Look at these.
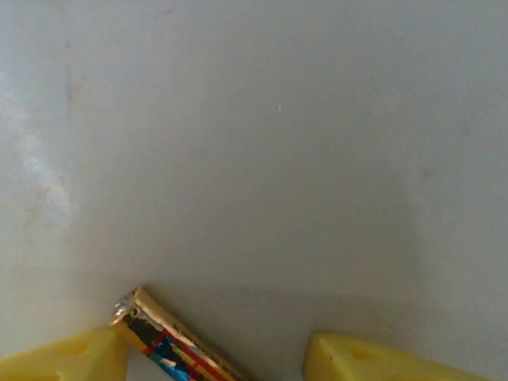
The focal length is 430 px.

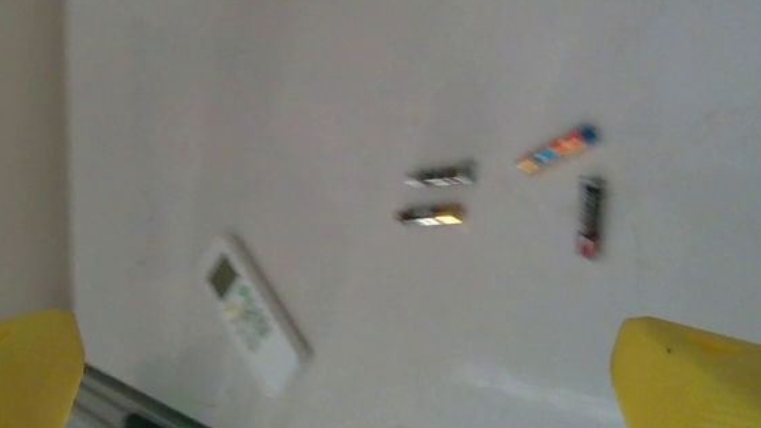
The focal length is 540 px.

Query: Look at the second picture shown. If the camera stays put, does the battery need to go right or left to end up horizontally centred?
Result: Left
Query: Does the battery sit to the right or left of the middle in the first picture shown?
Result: Left
